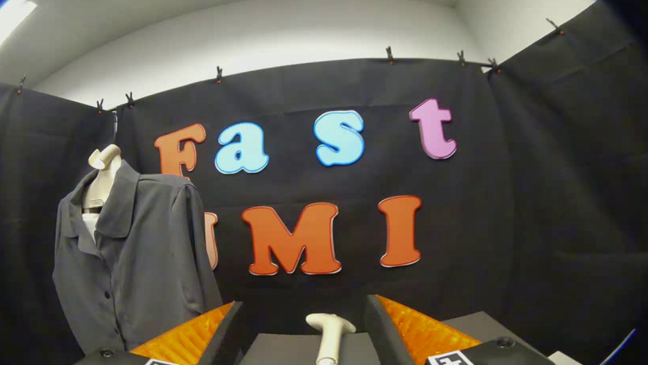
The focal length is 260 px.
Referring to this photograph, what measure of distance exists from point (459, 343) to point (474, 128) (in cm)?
127.9

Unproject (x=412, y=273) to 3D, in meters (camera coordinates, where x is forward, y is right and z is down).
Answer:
(1.033, 0.396, 0.449)

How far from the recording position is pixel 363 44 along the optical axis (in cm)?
158.1

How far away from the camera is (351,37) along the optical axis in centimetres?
159.0

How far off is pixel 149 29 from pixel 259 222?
2.33 meters

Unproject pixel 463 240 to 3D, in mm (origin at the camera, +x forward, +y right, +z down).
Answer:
(1042, 642, 289)

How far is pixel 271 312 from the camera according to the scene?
1.01 m

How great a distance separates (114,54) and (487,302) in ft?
11.51

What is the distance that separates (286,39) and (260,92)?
2.648 feet

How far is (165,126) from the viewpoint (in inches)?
43.94

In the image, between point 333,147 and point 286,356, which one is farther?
point 333,147

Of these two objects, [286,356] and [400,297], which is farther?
[400,297]

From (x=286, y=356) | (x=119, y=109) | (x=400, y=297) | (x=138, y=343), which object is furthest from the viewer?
(x=119, y=109)

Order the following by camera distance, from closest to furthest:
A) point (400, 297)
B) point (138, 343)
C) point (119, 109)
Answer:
point (138, 343)
point (400, 297)
point (119, 109)

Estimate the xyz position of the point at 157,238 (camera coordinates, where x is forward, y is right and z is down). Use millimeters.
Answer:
(359, -274, 104)

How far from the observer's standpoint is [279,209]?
3.482 feet

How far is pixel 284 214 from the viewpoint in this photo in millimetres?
1057

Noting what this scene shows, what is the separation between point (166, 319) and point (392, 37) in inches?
83.92

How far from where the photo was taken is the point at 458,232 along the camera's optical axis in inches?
41.27

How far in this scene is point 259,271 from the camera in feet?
3.37

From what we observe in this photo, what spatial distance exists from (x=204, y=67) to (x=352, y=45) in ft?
3.36

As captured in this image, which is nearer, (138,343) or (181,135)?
(138,343)

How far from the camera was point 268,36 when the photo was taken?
1.57 metres
